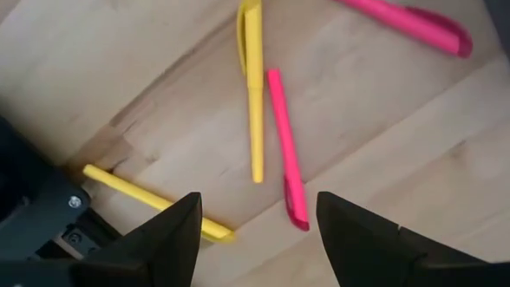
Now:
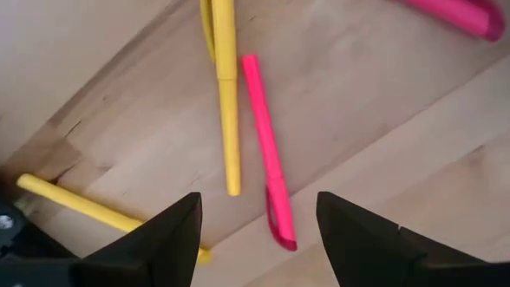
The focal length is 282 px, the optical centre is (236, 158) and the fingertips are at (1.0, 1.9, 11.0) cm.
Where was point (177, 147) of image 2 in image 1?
[212, 143]
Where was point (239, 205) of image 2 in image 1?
[262, 191]
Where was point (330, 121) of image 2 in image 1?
[336, 122]
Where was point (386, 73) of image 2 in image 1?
[381, 82]
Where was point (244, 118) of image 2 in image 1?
[268, 119]
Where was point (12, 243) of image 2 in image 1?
[76, 221]
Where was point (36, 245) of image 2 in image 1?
[95, 224]
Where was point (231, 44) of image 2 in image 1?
[259, 61]
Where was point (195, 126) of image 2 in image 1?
[227, 125]
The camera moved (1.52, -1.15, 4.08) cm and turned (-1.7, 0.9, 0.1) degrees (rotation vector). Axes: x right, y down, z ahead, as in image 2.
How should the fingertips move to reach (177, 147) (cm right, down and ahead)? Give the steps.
Match in image 1: (212, 143)
Lens distortion: small
Corrected for the turn = (212, 143) rotated by (1.7, -0.9, -0.1) degrees = (207, 135)
Parallax in x = 207 - 177 = 30 px
Pixels from centre = 207 - 236 = -29 px
Depth = (focal length * move right - pixels from centre * move ahead) / parallax = (282 * 1.52 - (-29) * 4.08) / 30 = (428.64 - (-118.32)) / 30 = 546.96 / 30 = 18.2 cm
Right of the camera = (x - centre x) * depth / focal length = (177 - 236) * 18.2 / 282 = -3.8 cm
Down from the camera = (y - centre y) * depth / focal length = (147 - 158) * 18.2 / 282 = -0.7 cm
From the fingertips = (right, down, depth) - fingertips = (-3.8, -0.7, 18.2) - (1.0, 1.9, 11.0) = (-4.8, -2.6, 7.2) cm
Is that point where the fingertips would close? no
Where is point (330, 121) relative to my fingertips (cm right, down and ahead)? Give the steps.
Match in image 1: (336, 122)
Lens distortion: small
Corrected for the turn = (336, 122) rotated by (1.7, -0.9, -0.1) degrees = (331, 114)
Parallax in y = 114 - 121 = -7 px, too small to triangulate
Estimated depth ≈ 17.3 cm
Right of the camera = (x - centre x) * depth / focal length = (330 - 236) * 17.3 / 282 = 5.8 cm
Down from the camera = (y - centre y) * depth / focal length = (121 - 158) * 17.3 / 282 = -2.3 cm
From the fingertips = (right, down, depth) - fingertips = (5.8, -2.3, 17.3) - (1.0, 1.9, 11.0) = (4.8, -4.2, 6.3) cm
Is that point where the fingertips would close? no
